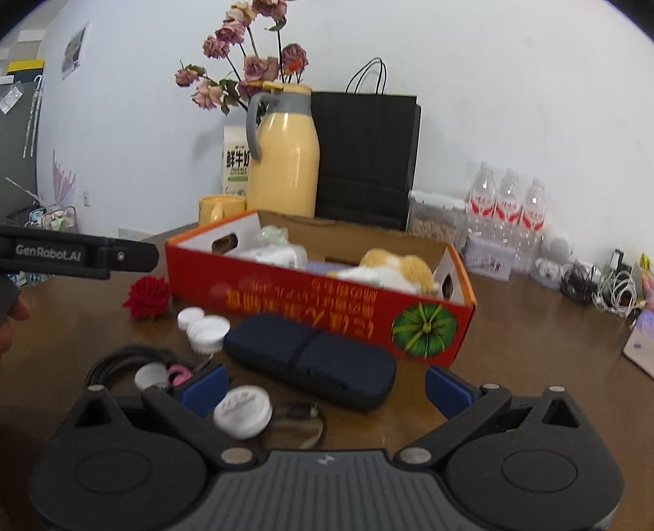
### Would you say the navy pouch at pixel column 310, row 359 lies more than 0.4 metres from where the camera is? Yes or no?
No

### Tell me the distance between the camera and pixel column 87, row 198.
About 1.199 metres

### Next, the distance between pixel column 87, row 198 and the navy pouch at pixel column 310, row 359.
About 1.710 metres

### Please report the distance between the lens and pixel column 107, row 251.
About 0.127 metres

### closer one? pixel column 351, row 96 / pixel column 246, row 286
Pixel column 246, row 286

### From the camera, how far is pixel column 526, row 261?
About 0.585 metres

